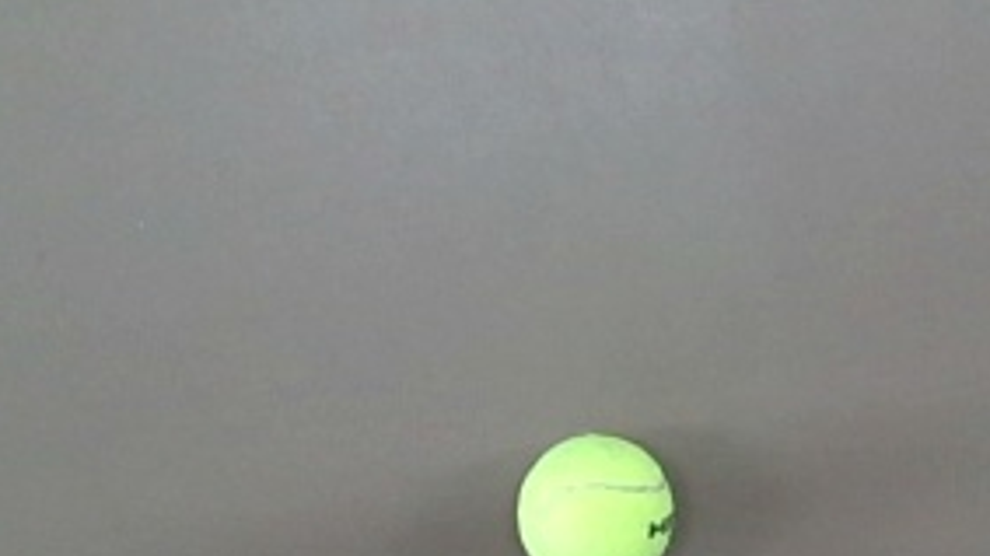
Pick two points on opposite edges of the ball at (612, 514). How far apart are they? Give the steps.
True size: about 6.5 cm
Endpoints: (515, 514), (673, 514)
Apparent size = 673 - 515 = 158 px
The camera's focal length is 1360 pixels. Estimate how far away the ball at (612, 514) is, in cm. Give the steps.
Distance = focal length * true size / apparent size = 1360 * 6.5 / 158 = 55.9 cm
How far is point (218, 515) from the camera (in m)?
0.61
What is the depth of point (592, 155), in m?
0.59
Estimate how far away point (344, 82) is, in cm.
58.9
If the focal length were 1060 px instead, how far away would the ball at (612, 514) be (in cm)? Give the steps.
Distance = focal length * true size / apparent size = 1060 * 6.5 / 158 = 43.6 cm
